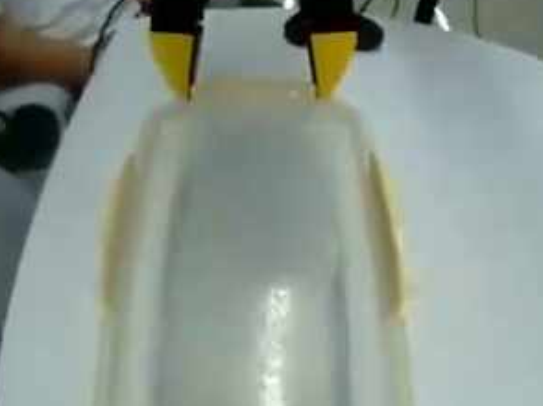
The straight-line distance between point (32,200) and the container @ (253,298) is 22 cm.
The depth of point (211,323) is 16 cm.
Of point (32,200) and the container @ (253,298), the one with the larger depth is point (32,200).
